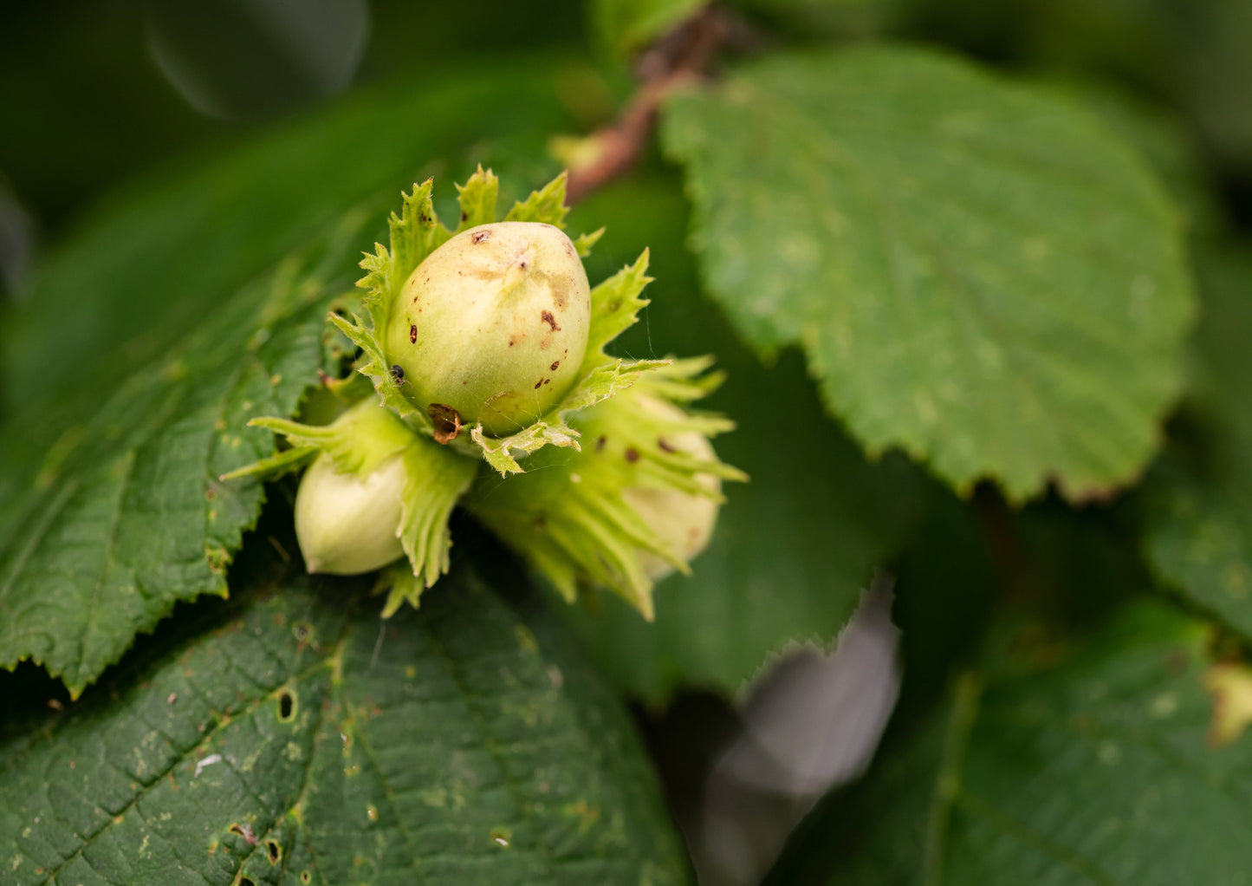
<question>Looking at the picture, what's the actual width of the yellowish-green nut near column 491, row 328?</question>
<answer>16 millimetres.</answer>
<question>In this picture, how far from the camera is the green leaf near column 944, row 259?
Options: 166 millimetres | 99 millimetres</question>
<answer>166 millimetres</answer>
<question>Checking: how far is the yellowish-green nut near column 491, row 328 from my camera right now?
Options: 67 millimetres | 109 millimetres | 41 millimetres | 177 millimetres</question>
<answer>109 millimetres</answer>
